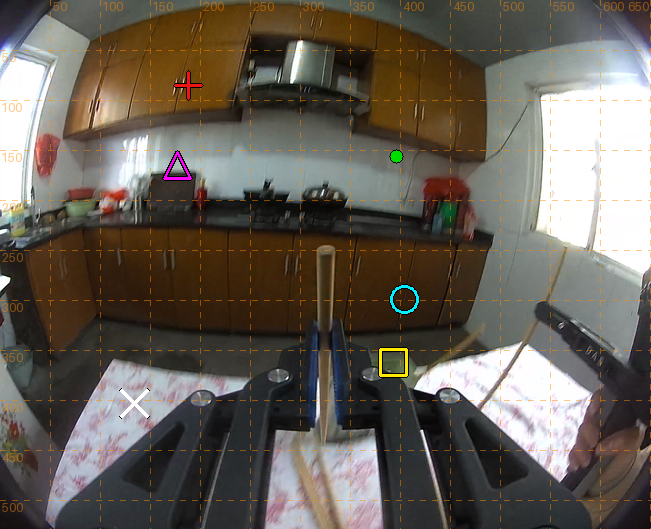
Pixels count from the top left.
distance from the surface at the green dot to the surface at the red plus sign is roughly 5.6 feet
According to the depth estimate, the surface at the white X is 1.0 feet from the camera.
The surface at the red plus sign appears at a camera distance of 3.7 feet.
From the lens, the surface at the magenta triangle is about 5.3 feet away.
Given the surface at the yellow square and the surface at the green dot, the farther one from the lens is the surface at the green dot.
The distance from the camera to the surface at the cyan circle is 5.6 feet.
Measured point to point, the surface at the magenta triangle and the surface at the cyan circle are 6.6 feet apart.
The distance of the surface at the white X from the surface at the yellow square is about 1.5 feet.
